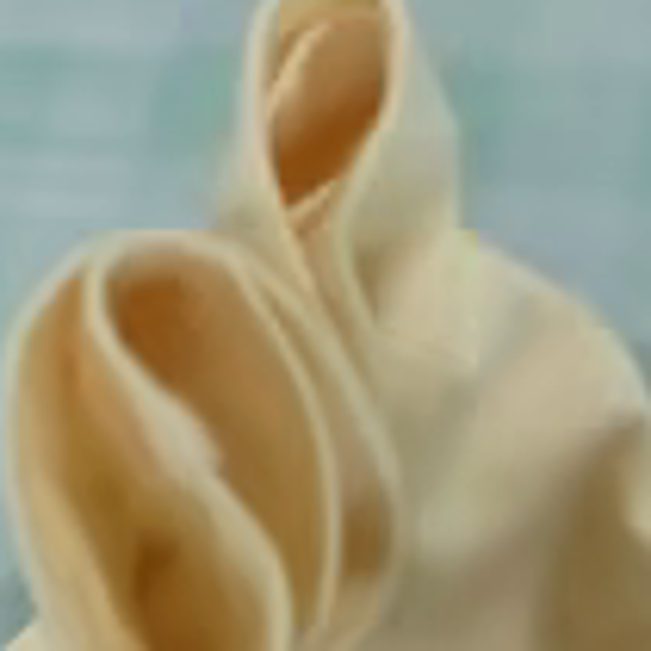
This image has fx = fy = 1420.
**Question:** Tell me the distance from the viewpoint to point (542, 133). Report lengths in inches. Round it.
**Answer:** 16 inches

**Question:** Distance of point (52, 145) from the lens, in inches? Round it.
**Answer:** 18 inches

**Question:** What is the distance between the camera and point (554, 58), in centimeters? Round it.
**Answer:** 40 centimeters

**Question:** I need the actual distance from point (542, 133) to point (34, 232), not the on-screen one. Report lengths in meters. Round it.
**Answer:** 0.16 meters

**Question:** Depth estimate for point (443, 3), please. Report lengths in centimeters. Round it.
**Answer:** 42 centimeters

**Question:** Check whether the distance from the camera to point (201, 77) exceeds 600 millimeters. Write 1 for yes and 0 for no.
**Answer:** 0

